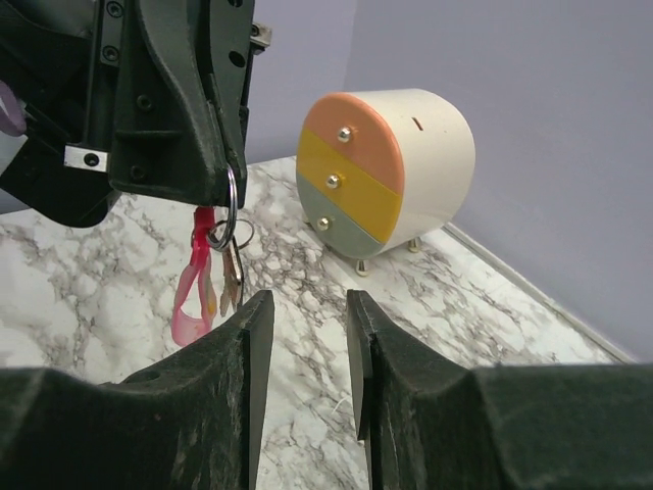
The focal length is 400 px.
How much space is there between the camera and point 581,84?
0.567 meters

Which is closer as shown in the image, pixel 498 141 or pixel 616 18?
pixel 616 18

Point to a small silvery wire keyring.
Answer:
(232, 209)

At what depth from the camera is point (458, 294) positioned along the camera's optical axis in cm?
64.9

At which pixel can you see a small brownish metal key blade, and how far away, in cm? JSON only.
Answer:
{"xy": [233, 274], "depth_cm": 15.0}

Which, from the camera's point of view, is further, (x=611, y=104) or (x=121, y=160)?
(x=611, y=104)

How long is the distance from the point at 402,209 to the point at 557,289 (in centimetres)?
35.4

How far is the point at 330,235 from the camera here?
2.127 ft

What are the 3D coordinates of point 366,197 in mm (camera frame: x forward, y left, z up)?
(556, -53, 68)

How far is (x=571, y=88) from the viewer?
57.7 centimetres

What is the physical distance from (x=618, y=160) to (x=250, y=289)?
0.553m

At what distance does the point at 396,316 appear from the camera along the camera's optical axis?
0.591 meters

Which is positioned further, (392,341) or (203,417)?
(392,341)

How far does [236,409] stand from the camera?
8.2 centimetres

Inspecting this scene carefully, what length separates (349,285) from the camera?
2.047 feet

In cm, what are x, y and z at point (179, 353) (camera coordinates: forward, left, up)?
(8.9, 3.3, -2.4)

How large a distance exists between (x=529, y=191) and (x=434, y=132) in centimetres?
24.0

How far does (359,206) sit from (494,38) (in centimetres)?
36.6

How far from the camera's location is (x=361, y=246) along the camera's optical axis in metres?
0.597
